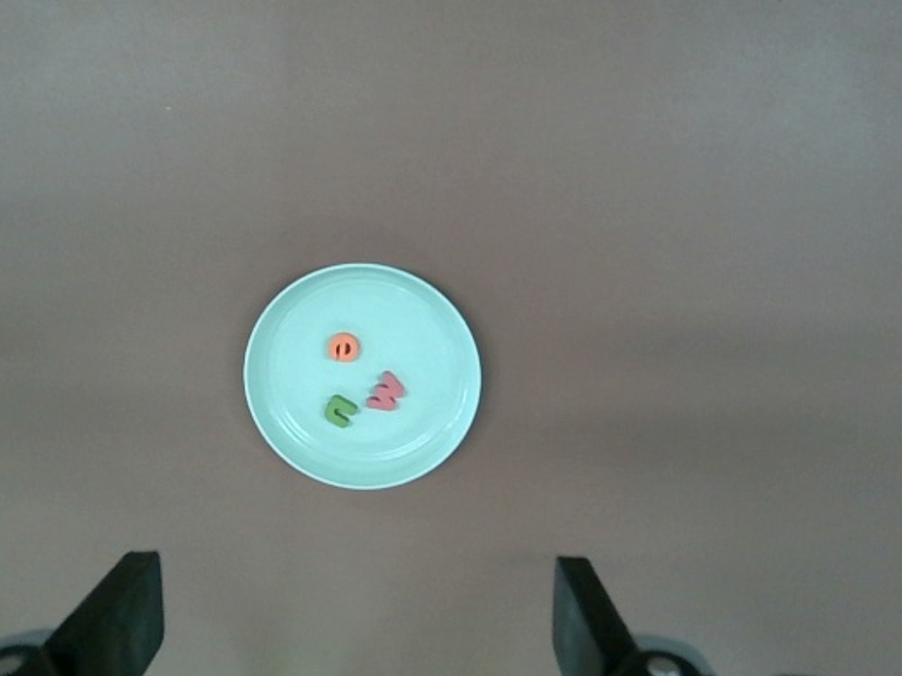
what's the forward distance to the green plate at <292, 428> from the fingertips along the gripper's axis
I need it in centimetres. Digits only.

41.8

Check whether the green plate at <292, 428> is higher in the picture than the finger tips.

yes

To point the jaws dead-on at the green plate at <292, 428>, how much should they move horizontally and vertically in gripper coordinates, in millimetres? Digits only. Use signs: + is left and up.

[87, -77]

